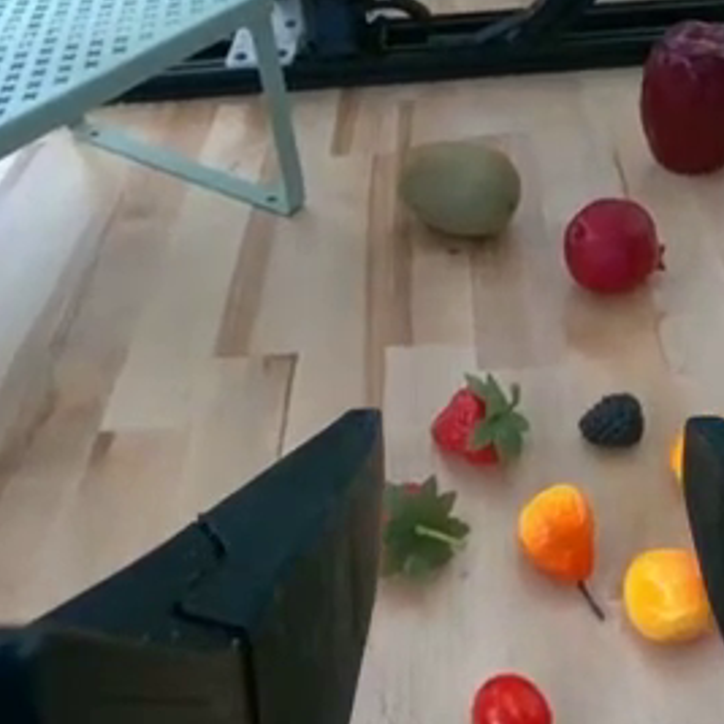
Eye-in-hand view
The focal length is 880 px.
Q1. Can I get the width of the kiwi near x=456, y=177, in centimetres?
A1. 6.6

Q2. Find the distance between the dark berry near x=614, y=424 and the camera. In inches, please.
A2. 14.4

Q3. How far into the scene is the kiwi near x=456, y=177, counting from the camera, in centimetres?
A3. 47.2

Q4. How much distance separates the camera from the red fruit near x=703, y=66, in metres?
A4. 0.484

